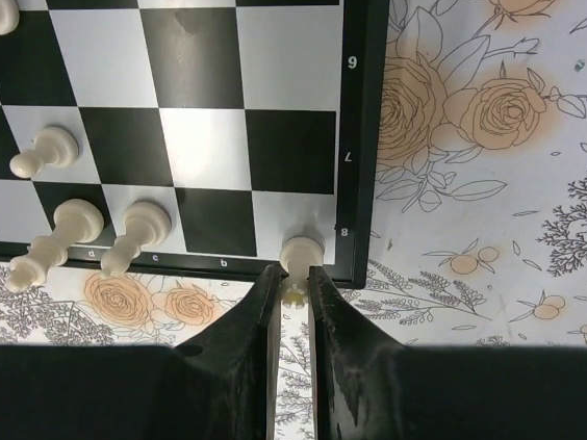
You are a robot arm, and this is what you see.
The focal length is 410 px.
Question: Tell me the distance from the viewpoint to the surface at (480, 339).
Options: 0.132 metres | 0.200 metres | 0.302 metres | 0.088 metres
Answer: 0.200 metres

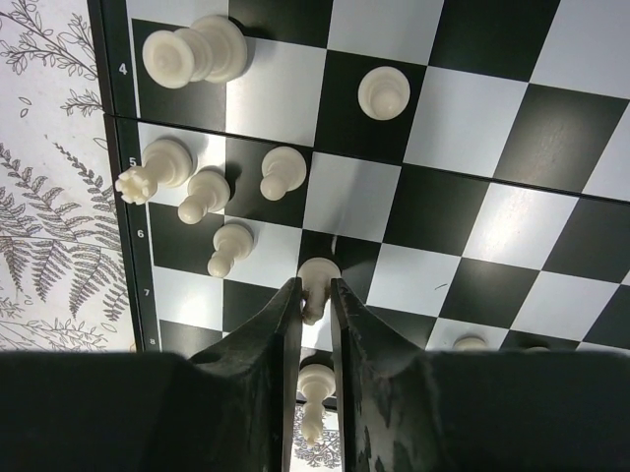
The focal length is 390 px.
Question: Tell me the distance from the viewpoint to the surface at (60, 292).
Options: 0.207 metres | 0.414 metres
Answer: 0.207 metres

